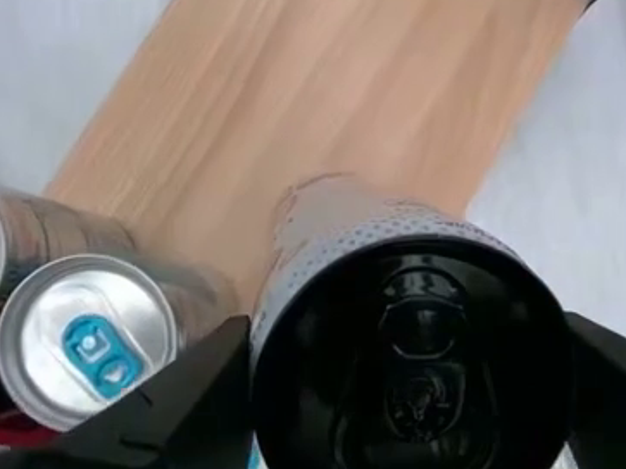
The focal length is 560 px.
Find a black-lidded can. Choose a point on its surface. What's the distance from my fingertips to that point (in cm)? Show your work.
Where the fingertips would meet: pixel (407, 351), depth ≈ 10.9 cm
Black-lidded can: pixel (414, 366), depth ≈ 9.4 cm
Forward = object depth − fingertip depth = 9.4 − 10.9 = -1.5 cm
Right of the fingertips ≈ 0.0 cm
Down from the fingertips ≈ 0.0 cm
Total distance = √(forward² + right² + down²) = √((-1.5)² + 0.0² + 0.0²) = 1.5 cm
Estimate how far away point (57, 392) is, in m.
0.165
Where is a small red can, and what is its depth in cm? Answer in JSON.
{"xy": [7, 430], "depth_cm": 18.1}
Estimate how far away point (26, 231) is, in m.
0.177
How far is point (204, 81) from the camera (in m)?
0.298
